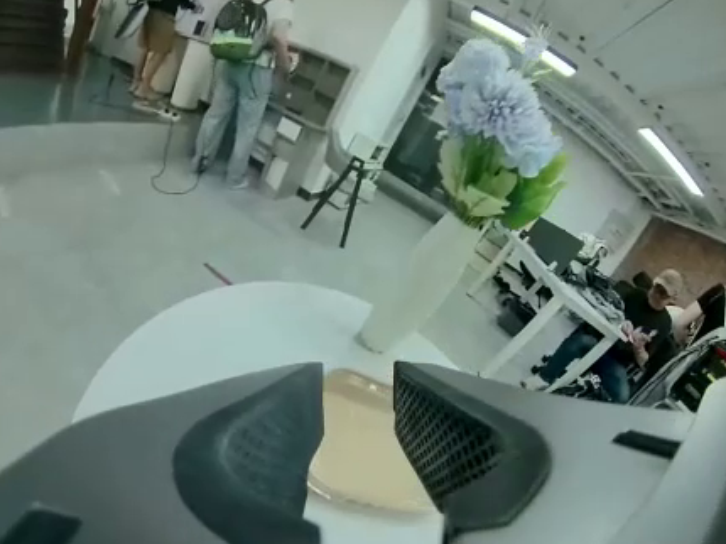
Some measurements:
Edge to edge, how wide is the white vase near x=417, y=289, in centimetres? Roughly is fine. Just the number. 7
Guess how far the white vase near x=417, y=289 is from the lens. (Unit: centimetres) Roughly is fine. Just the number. 30
